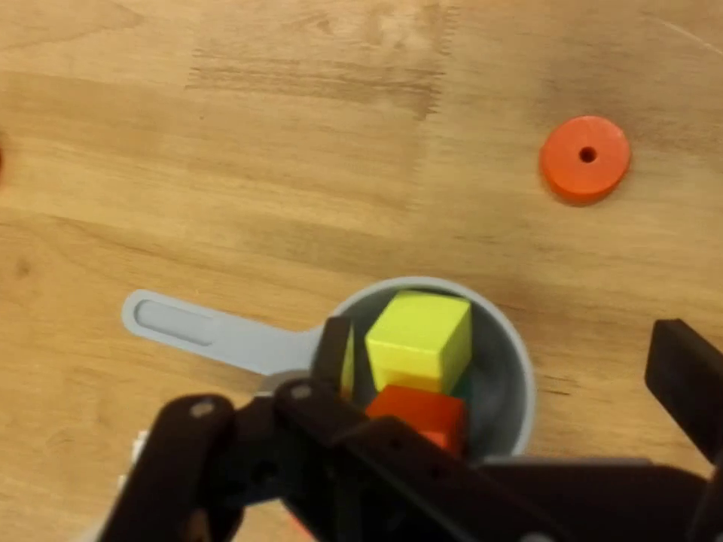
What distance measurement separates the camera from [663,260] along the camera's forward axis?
237mm

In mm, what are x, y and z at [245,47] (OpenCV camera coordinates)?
(-60, -117, 293)

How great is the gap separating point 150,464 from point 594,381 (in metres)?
0.203

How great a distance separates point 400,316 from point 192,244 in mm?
137

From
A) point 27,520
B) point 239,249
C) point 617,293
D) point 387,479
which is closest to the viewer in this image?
point 387,479

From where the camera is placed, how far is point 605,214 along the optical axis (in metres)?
0.244

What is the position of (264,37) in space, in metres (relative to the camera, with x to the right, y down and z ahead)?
(-0.050, -0.121, 0.290)

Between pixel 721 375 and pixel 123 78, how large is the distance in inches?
12.20

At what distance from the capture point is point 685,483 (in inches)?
3.47

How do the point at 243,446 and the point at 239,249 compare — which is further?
the point at 239,249

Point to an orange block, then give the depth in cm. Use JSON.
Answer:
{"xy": [418, 405], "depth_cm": 20.9}

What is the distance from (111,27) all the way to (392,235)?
19.6 centimetres

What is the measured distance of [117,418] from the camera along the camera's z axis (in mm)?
298

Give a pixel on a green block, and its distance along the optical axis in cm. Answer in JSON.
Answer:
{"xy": [465, 388], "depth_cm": 22.9}

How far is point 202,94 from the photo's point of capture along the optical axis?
0.974 feet

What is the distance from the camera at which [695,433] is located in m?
0.130

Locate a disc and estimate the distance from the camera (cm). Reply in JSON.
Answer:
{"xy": [584, 159], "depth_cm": 24.2}

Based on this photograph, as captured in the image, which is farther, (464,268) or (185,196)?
(185,196)

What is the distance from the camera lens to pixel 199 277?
0.956 feet

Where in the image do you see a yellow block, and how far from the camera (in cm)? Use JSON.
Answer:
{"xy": [415, 331], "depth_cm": 20.0}

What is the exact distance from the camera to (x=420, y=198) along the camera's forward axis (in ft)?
0.870
